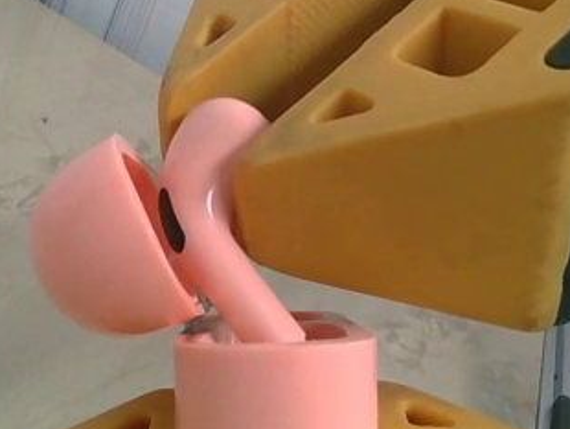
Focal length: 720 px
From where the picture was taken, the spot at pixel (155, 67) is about 86.6cm away.
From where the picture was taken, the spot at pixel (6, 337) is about 38.0cm away.
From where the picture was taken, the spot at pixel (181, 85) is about 8.8cm away.
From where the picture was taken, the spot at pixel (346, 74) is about 8.1cm away.
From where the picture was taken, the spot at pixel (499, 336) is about 63.2cm away.
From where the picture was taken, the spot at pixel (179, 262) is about 7.5cm away.
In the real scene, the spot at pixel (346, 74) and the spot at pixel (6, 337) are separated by 34.6cm, point to point.
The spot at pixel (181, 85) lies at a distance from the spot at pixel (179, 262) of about 2.5cm.
